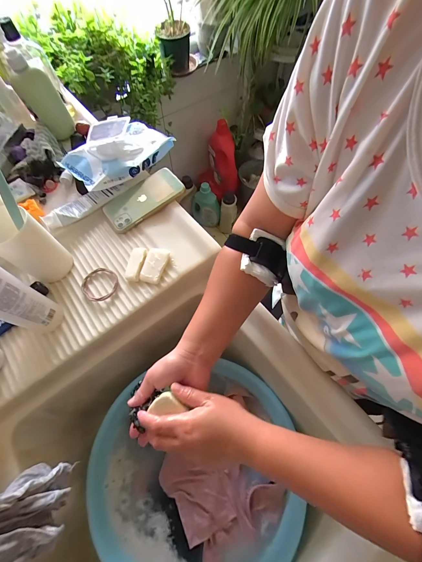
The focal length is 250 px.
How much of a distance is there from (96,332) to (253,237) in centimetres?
27.0

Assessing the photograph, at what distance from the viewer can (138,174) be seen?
1.614 ft

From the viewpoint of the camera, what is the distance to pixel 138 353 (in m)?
0.47

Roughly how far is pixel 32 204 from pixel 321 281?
1.622 ft

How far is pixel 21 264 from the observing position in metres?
0.37

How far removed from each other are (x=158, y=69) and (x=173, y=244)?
1.06 m

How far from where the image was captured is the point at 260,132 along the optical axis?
1.47 m

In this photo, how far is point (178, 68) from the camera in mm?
1080

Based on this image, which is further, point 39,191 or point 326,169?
point 39,191

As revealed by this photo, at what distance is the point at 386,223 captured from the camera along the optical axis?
19.6 cm

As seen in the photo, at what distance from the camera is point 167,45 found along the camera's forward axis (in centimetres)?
101.7

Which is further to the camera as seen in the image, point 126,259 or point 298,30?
point 298,30

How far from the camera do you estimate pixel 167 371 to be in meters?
0.33

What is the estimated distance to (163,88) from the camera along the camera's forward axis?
40.76 inches

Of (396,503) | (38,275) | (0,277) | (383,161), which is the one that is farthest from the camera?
(38,275)

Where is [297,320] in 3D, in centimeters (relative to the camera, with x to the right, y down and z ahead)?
(11.7, 5.4, 34.2)

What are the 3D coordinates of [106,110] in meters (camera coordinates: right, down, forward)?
(-0.404, -0.662, 0.981)

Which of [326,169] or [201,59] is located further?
[201,59]

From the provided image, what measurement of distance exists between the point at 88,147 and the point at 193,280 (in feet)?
1.08

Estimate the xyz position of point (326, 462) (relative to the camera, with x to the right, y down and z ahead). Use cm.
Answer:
(11.5, 18.2, 25.3)

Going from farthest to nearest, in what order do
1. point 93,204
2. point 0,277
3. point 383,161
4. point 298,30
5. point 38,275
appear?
point 298,30
point 93,204
point 38,275
point 0,277
point 383,161

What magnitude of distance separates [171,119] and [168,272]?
111.8cm

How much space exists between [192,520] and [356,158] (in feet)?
1.69
